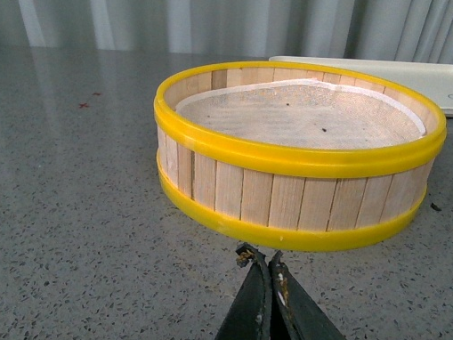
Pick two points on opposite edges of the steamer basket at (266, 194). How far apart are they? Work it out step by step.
Actual span ≈ 18.0 cm
Edges: (158, 141), (429, 171)
Span in pixels = sqrt((429 - 158)^2 + (171 - 141)^2) = 273 px
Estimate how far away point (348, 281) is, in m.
0.202
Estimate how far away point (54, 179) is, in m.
0.280
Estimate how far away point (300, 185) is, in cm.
19.9
